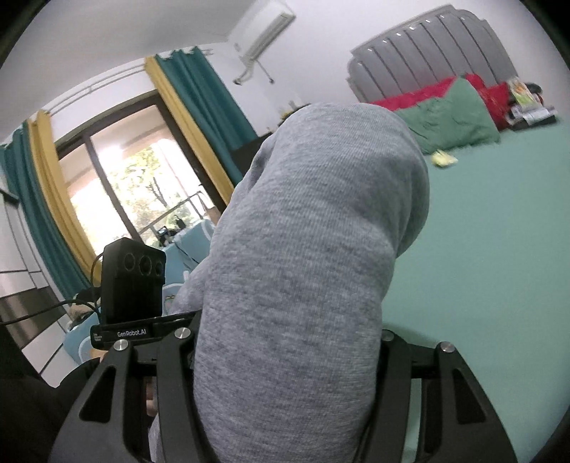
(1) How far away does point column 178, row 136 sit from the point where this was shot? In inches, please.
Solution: 68.7 in
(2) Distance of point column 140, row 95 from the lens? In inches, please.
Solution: 56.6 in
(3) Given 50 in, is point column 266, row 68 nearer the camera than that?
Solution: No
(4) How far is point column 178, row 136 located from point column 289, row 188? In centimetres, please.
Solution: 213.2 cm
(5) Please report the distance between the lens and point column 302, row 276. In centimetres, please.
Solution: 7.2 cm
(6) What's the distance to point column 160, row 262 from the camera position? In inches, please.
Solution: 8.1 in
